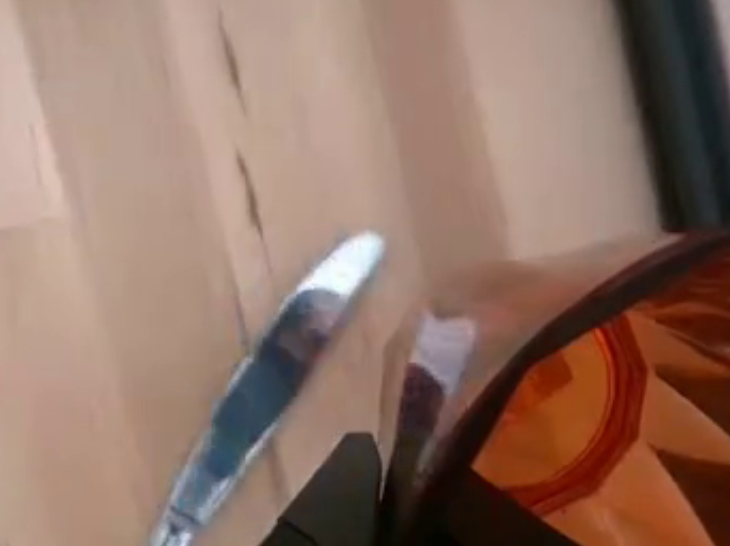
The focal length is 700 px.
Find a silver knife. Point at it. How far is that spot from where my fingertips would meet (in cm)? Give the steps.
Where the fingertips would meet: pixel (385, 459), depth: about 10.9 cm
Silver knife: pixel (263, 387), depth: about 21.7 cm
Forward = object depth - fingertip depth = 21.7 - 10.9 = 10.8 cm
Right of the fingertips: about -2.7 cm
Down from the fingertips: about -0.4 cm
Distance = sqrt(forward^2 + right^2 + down^2) = sqrt(10.8^2 + (-2.7)^2 + (-0.4)^2) = 11.1 cm
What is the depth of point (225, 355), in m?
0.216
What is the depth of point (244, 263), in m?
0.216
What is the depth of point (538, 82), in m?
0.223
